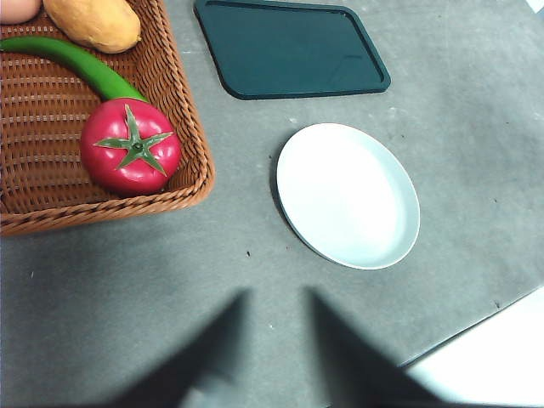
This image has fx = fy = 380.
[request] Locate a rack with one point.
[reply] No rack visible
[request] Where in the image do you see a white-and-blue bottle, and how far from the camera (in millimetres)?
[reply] Not in view
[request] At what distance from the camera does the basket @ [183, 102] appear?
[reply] Roughly 353 millimeters
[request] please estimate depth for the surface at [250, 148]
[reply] Roughly 438 millimeters
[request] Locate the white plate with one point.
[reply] [348, 194]
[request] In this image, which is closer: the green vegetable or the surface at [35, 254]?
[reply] The surface at [35, 254]
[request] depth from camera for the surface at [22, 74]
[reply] Roughly 364 millimeters
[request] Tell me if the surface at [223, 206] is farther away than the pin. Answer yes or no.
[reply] No pin visible
